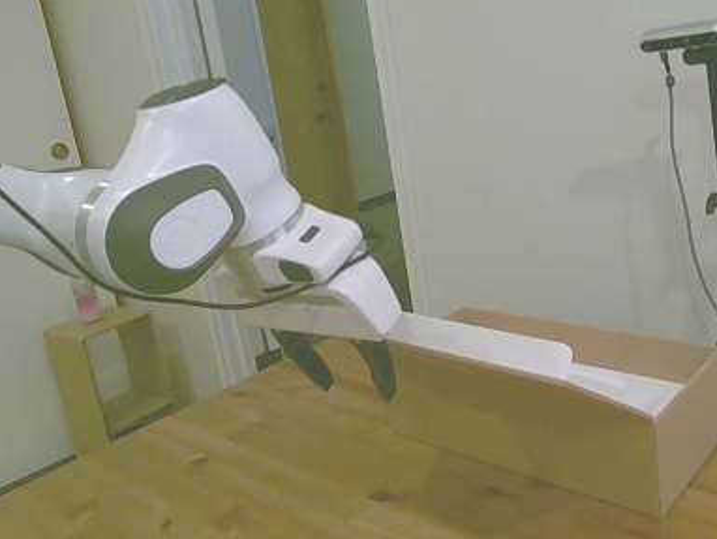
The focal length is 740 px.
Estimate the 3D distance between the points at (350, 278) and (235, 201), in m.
0.114
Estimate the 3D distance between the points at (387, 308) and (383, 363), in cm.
8.9
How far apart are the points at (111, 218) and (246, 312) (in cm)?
23.4
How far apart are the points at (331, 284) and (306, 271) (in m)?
0.024
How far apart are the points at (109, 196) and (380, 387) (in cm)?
31.3
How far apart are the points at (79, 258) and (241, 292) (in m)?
0.180
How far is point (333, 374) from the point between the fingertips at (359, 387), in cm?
4.1
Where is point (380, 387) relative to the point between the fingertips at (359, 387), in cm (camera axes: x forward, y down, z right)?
-4.3, -0.8, 2.6
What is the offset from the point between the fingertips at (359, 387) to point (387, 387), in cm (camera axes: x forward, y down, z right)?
-4.0, -0.7, 3.3
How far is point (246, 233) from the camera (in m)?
0.620
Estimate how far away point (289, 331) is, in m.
0.747
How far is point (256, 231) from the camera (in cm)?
62.1
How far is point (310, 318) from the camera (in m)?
0.694
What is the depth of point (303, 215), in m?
0.649
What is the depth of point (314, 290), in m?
0.665
